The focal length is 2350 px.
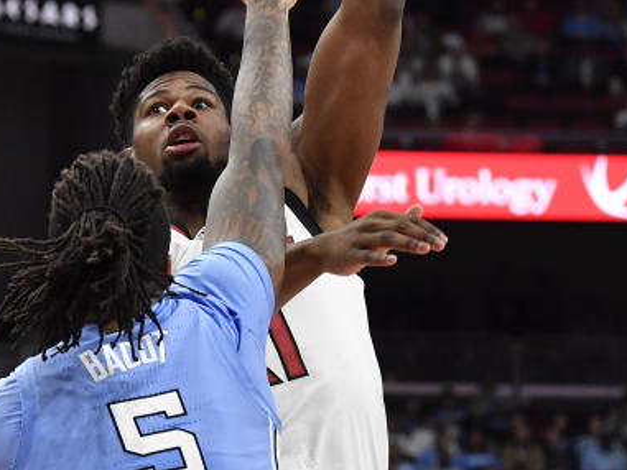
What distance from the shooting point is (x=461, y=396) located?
26.4 m

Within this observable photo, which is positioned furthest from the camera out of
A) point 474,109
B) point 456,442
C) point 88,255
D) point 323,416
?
point 474,109

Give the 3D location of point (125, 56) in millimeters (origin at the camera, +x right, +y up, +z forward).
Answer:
(-2493, 2372, 31144)

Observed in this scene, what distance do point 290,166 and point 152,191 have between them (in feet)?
3.31

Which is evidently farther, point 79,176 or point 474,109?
point 474,109

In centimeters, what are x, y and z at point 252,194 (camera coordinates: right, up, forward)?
(-11, 7, 416)

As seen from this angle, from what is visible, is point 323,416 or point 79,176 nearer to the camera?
point 79,176

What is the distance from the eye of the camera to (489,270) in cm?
3214

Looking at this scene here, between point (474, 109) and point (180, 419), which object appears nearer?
point (180, 419)

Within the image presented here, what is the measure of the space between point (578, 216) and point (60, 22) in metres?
7.44

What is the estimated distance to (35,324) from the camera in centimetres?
395

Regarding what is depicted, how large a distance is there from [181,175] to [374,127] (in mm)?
471

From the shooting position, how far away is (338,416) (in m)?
4.80

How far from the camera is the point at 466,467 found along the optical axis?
23.4 metres

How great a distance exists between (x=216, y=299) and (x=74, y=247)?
260 mm

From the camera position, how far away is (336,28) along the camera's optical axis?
4.96 meters

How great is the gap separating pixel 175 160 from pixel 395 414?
70.6 ft

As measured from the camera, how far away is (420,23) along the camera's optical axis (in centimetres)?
3046

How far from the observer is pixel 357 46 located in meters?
4.94

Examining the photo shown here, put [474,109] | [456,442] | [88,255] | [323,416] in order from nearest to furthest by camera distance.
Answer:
[88,255] < [323,416] < [456,442] < [474,109]

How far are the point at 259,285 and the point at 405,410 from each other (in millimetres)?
22127

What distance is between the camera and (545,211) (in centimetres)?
2747

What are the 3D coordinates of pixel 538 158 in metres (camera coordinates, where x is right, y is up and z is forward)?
(2.62, 0.89, 27.45)
